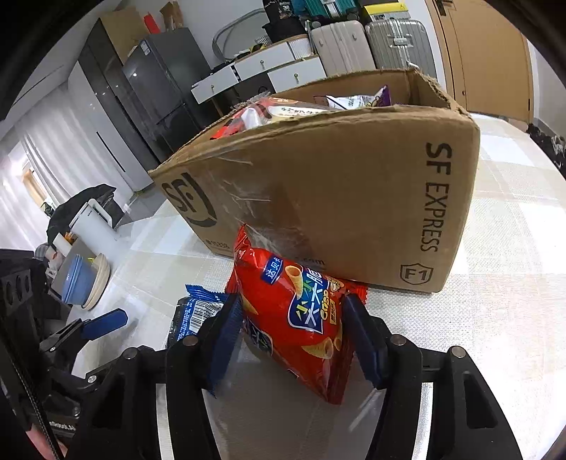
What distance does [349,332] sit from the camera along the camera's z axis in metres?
0.095

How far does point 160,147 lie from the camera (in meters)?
2.151

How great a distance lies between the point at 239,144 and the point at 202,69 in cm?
260.2

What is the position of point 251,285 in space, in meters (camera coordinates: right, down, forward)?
(-0.019, 0.019, 0.100)

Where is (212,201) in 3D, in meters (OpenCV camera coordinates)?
(-0.053, -0.028, 0.135)

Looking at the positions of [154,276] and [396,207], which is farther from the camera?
[154,276]

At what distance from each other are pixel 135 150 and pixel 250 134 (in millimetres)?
3370

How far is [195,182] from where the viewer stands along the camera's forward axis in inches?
4.97

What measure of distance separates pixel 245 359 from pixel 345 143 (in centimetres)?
14.6

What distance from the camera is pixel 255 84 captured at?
5.021 ft

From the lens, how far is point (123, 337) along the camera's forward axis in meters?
0.188

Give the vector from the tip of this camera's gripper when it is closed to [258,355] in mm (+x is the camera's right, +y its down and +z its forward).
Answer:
(-25, 41, 8)

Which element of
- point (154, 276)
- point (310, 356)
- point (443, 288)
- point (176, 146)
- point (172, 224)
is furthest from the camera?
point (176, 146)

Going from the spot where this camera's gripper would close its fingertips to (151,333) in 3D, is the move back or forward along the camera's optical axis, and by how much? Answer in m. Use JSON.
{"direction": "forward", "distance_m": 0.051}

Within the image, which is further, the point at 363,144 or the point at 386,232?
the point at 386,232

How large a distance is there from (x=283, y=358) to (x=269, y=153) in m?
0.093

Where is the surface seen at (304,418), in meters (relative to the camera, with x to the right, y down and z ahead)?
(0.007, 0.102, 0.098)

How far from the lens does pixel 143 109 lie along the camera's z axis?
5.539 feet

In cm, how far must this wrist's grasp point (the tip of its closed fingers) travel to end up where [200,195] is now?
9.5

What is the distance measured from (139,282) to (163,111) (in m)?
2.384

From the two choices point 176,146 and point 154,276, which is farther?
point 176,146

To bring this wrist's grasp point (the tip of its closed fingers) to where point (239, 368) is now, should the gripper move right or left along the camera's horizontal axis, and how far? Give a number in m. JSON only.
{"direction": "left", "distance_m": 0.039}

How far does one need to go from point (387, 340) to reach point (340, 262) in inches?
2.50

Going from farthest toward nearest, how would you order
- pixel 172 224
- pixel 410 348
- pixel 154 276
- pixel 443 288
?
1. pixel 172 224
2. pixel 154 276
3. pixel 443 288
4. pixel 410 348

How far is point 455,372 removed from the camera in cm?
4.8

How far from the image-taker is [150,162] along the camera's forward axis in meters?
2.426

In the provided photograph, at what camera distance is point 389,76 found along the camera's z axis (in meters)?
0.145
